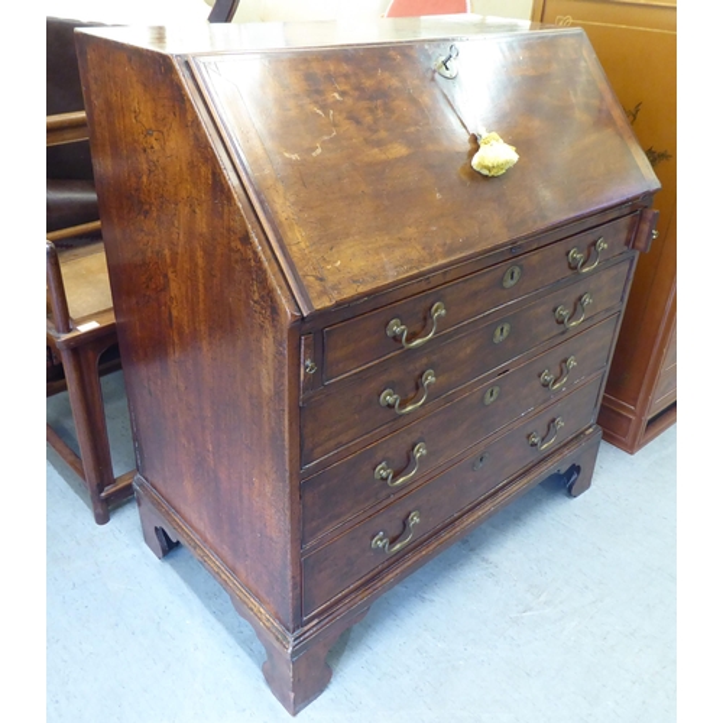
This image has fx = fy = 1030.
Depth to the top drawer at (466,298), please.
A. 23.9 feet
B. 15.4 feet
C. 9.9 feet
D. 6.4 feet
Answer: D
How far does the camera sit from the slanted desk lid at (414,151)?
A. 9.0 feet
B. 4.3 feet
C. 6.2 feet
Answer: C
is the graduated drawer at (448,366) behind pixel (511,435) depth-wise
A. No
B. Yes
Answer: A
Pixel (353,438) is how far from the camera?
A. 6.2 feet
B. 3.4 feet
Answer: A
Roughly how far is pixel (185,258) from the yellow tassel at (493,155) in the actual scene?
A. 3.7 feet
B. 2.0 feet
Answer: B
